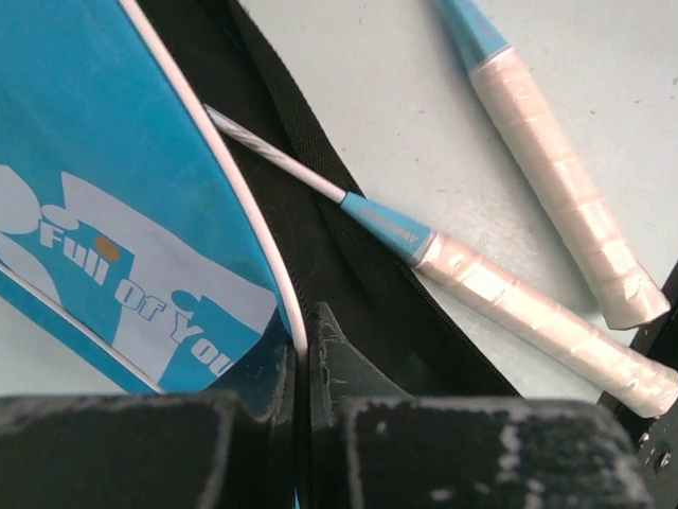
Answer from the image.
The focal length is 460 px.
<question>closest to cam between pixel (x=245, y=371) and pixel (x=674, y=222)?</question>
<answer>pixel (x=245, y=371)</answer>
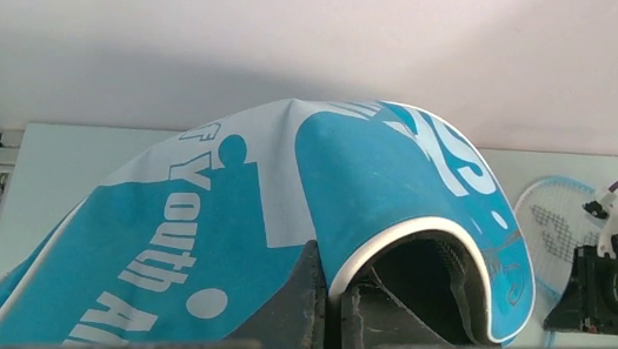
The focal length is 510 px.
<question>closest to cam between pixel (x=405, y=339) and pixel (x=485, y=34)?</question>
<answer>pixel (x=405, y=339)</answer>
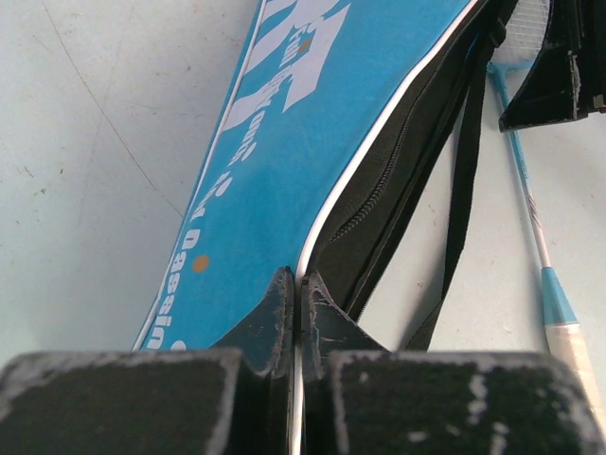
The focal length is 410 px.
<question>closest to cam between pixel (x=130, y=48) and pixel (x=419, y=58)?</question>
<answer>pixel (x=419, y=58)</answer>
